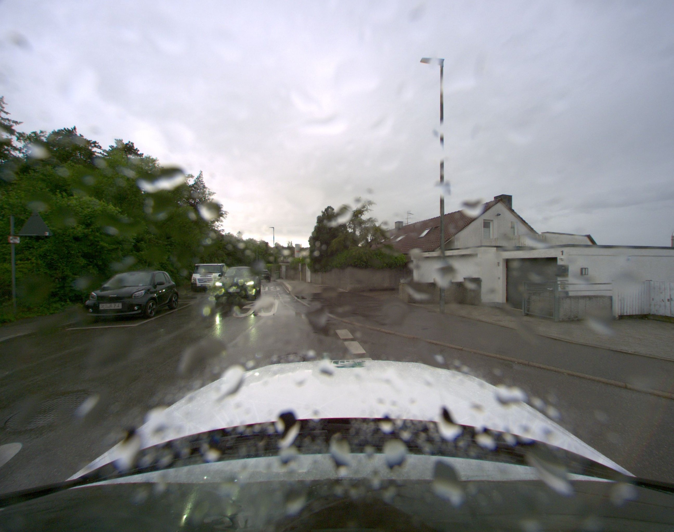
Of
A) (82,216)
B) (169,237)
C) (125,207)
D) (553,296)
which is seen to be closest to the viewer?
(553,296)

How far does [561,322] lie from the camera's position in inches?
267

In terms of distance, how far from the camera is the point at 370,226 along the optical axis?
52.0 ft

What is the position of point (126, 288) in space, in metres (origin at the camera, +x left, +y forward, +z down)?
(6.58, 7.70, 0.72)

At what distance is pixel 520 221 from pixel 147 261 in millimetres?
24991

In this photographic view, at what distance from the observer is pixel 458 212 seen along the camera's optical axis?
22.2 m

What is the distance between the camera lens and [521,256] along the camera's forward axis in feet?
33.6

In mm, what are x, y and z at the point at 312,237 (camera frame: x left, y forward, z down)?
(2090, 18035, -1907)

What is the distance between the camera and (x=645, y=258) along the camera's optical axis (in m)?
9.23

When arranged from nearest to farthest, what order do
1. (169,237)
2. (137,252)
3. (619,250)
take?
1. (619,250)
2. (137,252)
3. (169,237)

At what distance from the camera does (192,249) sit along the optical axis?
69.9 ft

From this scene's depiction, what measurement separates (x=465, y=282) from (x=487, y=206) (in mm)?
10396

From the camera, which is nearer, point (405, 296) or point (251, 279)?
point (405, 296)

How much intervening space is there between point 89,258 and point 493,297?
57.4 feet

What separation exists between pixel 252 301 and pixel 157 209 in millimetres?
13310

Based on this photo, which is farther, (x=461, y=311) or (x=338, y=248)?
(x=338, y=248)

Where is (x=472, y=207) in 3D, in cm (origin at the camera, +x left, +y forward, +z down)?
(-1083, 2095, -467)

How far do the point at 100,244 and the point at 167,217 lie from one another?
34.8 ft

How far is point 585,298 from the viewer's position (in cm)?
724

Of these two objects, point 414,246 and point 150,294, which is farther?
point 414,246

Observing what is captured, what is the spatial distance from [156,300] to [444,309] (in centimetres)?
929

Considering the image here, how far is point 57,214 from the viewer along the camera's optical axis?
31.1 feet

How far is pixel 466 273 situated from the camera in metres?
12.5
